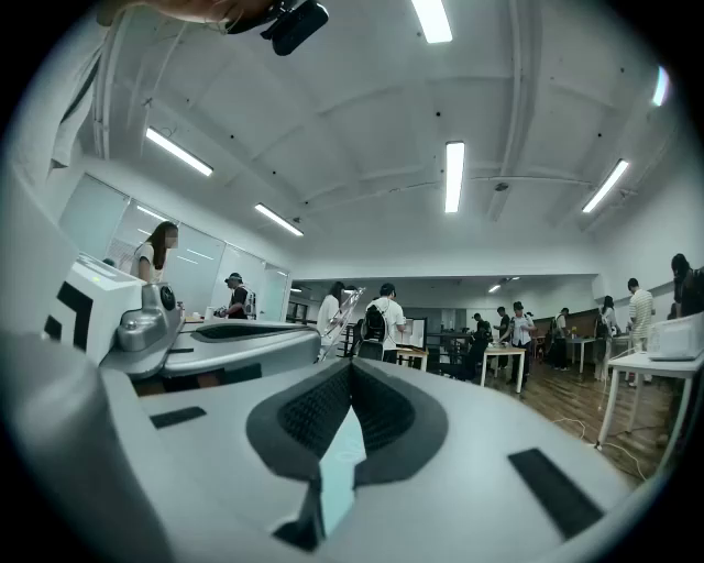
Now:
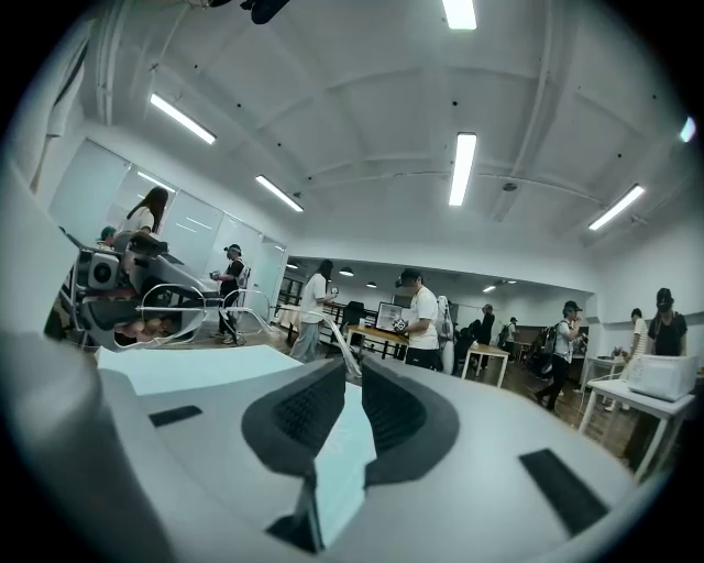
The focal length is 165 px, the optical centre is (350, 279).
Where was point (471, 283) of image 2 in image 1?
[475, 285]
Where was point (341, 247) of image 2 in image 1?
[343, 267]
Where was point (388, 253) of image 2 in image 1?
[391, 267]
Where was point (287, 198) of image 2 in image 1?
[287, 224]
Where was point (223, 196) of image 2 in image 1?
[224, 226]
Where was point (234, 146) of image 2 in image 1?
[231, 177]
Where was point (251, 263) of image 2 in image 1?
[256, 290]
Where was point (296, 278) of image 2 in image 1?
[301, 302]
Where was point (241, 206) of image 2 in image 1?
[242, 235]
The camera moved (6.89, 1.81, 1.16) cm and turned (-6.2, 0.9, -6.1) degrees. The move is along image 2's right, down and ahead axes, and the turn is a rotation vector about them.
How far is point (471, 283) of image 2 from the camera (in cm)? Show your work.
In image 1: (475, 285)
Lens distortion: too large to triangulate
Depth ≈ 512.3 cm
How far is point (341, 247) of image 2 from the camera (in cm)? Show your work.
In image 1: (343, 267)
Lens distortion: small
Corrected for the turn = (343, 267) rotated by (6.2, -0.9, 6.1) degrees = (343, 248)
Shift in x = 343 - 341 = 2 px, too small to triangulate
Depth ≈ 449.6 cm
